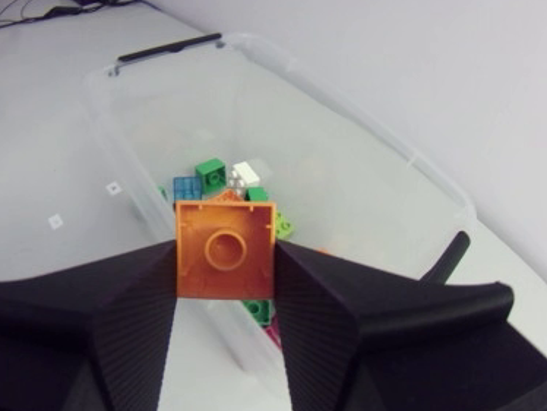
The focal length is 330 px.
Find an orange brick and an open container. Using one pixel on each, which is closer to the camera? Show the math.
Orange brick: at (225, 247), depth ≈ 10.2 cm
Open container: at (360, 119), depth ≈ 25.9 cm
Compare the depths: 10.2 < 25.9
Closer: orange brick
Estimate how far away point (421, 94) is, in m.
0.432
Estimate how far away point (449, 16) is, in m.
0.346
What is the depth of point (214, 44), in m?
0.309
